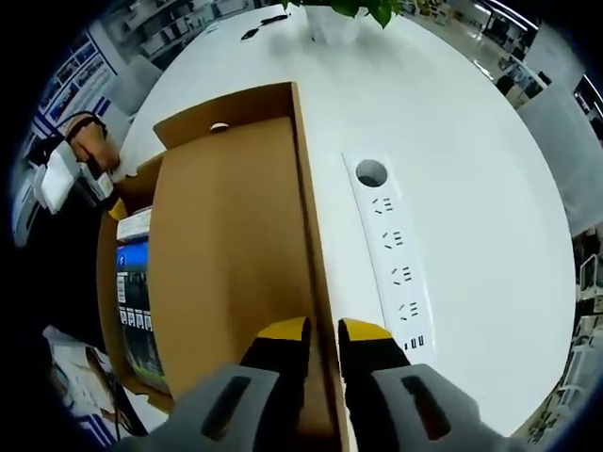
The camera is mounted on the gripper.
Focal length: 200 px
<question>How far away does the spot at x=384, y=83 sit from the point where this was shot? (in centimeters)</question>
<answer>28.1 cm</answer>
<question>What's the camera's distance to the spot at x=478, y=205? (in centimeters)</question>
<answer>21.0 cm</answer>
<question>How far would I have to move to get from the spot at x=478, y=205 to the spot at x=355, y=292 in a straight line? (in centimeters)</question>
<answer>21.3 cm</answer>
<question>From the camera, how far is the spot at x=355, y=292? (in centimeters)</question>
<answer>20.0 cm</answer>
<question>Tell me the distance from the viewpoint to the spot at x=425, y=81. (in centimeters)</question>
<answer>28.2 cm</answer>
<question>The spot at x=244, y=314 and the spot at x=369, y=309: which one is nearer to the camera?</question>
<answer>The spot at x=244, y=314</answer>
<question>What's the camera depth reading for the spot at x=340, y=201? (in centimeters)</question>
<answer>22.7 cm</answer>
<question>Please compute the straight-line distance between the spot at x=244, y=314 and the spot at x=340, y=201. (in centimeters)</question>
<answer>16.0 cm</answer>
